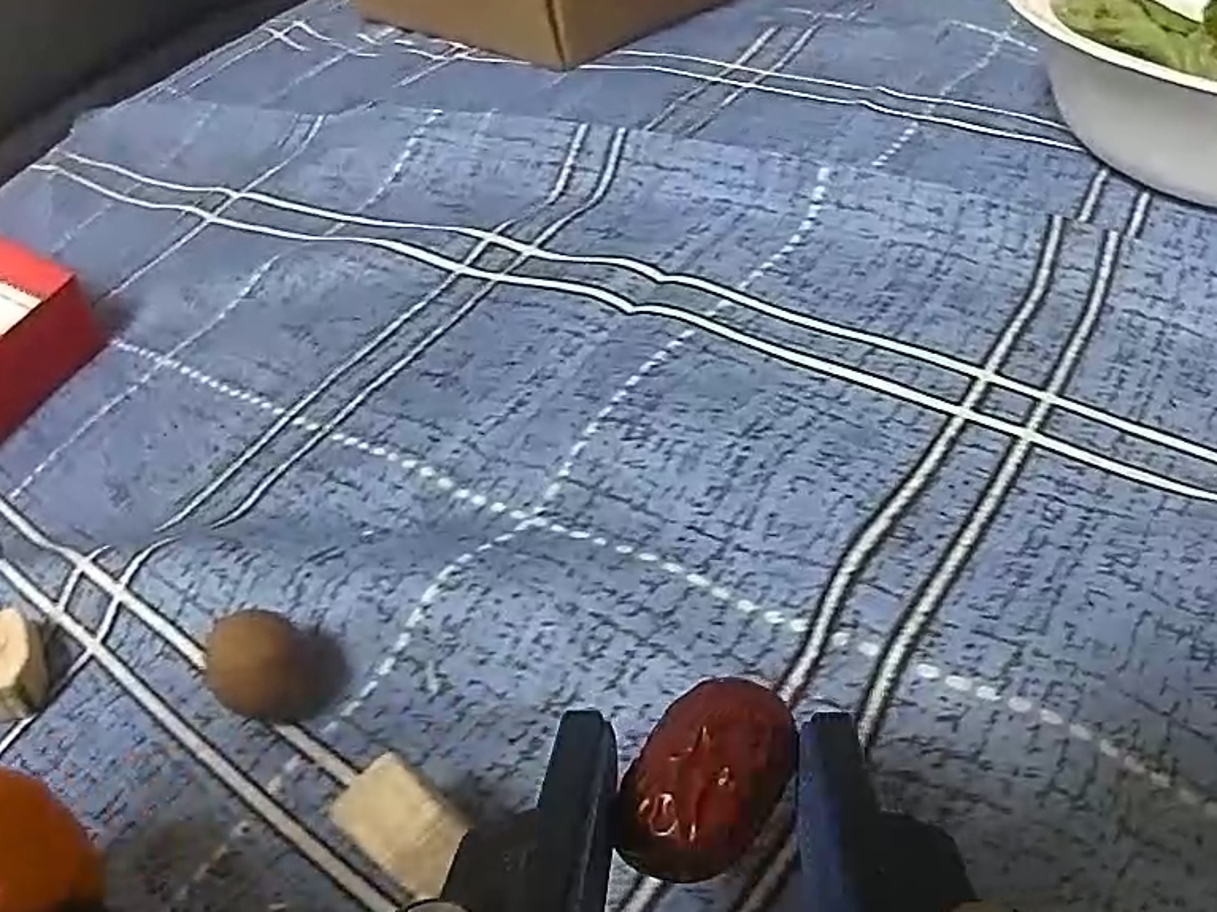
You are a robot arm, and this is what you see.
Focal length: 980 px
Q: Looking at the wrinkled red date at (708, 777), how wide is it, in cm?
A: Just about 2 cm.
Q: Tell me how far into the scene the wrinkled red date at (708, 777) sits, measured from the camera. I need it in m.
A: About 0.12 m.
